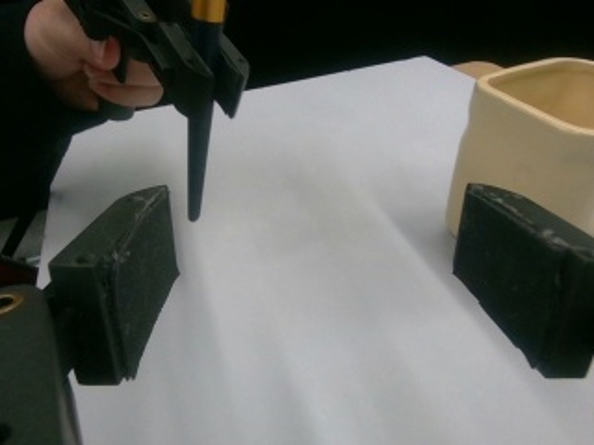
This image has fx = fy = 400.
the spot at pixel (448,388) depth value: 207 millimetres
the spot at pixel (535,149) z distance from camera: 200 millimetres
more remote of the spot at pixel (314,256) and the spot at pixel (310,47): the spot at pixel (310,47)
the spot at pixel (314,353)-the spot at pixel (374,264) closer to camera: the spot at pixel (314,353)
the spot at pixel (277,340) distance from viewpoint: 233 millimetres
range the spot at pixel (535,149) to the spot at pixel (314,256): 147 millimetres
